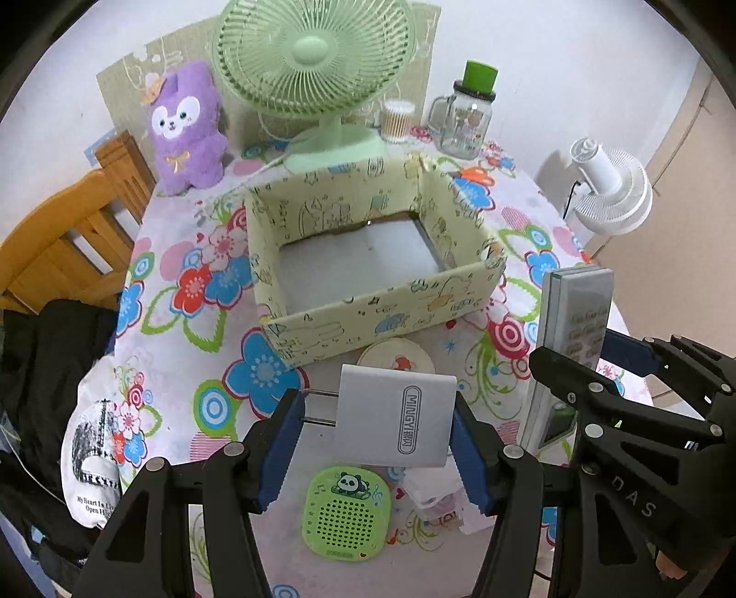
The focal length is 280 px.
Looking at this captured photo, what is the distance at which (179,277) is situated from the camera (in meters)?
0.30

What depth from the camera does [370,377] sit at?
10.2 centimetres

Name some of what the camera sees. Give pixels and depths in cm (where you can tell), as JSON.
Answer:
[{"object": "purple plush toy", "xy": [186, 129], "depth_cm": 27.8}, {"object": "green fan", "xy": [313, 69]}, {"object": "green panda speaker", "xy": [347, 513], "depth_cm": 19.9}, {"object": "wooden chair", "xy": [69, 230]}, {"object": "white charger", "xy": [396, 419], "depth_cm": 10.0}, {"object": "yellow cardboard box", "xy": [382, 304], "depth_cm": 19.0}]

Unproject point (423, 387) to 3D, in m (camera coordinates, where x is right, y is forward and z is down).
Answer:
(0.020, 0.102, 0.025)

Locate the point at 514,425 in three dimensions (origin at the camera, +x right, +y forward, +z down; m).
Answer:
(0.145, 0.244, 0.105)

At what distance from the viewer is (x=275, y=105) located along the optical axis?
24.2cm

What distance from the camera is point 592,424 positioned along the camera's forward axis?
69mm

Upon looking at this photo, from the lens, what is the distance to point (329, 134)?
1.187ft

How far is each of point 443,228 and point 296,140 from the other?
319 mm

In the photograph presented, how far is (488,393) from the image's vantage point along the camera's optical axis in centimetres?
25.8

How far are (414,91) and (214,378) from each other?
22.83 inches

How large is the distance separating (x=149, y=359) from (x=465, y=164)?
55.9cm

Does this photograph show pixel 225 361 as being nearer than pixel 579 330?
No

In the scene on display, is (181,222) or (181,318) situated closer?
(181,318)

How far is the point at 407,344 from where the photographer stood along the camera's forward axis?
266 mm

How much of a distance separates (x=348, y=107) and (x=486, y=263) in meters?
0.26

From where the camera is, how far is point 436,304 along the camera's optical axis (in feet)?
0.73

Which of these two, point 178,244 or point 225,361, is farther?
point 178,244
